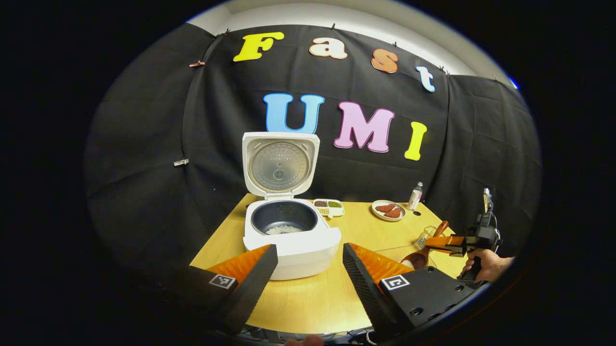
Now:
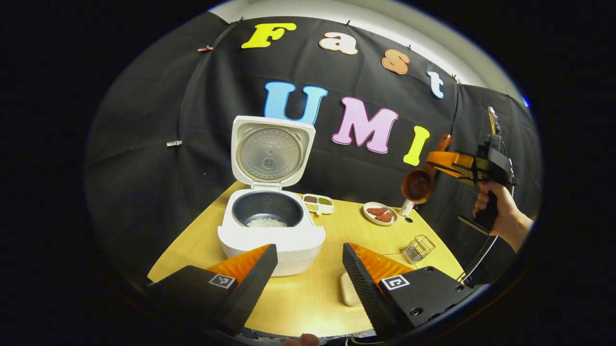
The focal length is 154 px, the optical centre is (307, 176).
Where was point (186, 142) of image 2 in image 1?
[192, 160]
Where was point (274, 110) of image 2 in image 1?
[275, 121]
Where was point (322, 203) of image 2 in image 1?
[332, 207]
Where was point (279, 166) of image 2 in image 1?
[289, 177]
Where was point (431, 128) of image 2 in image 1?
[428, 122]
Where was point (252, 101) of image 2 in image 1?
[252, 115]
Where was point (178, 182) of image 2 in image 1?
[189, 198]
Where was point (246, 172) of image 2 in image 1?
[259, 185]
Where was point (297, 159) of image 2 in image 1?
[305, 168]
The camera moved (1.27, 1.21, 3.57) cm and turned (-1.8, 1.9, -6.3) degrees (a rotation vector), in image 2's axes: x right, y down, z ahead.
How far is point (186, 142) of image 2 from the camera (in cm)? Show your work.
Same point in image 1: (192, 160)
Lens distortion: too large to triangulate
Depth ≈ 68.8 cm
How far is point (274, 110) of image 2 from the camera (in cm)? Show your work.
Same point in image 1: (275, 121)
Lens distortion: too large to triangulate
Depth ≈ 70.7 cm
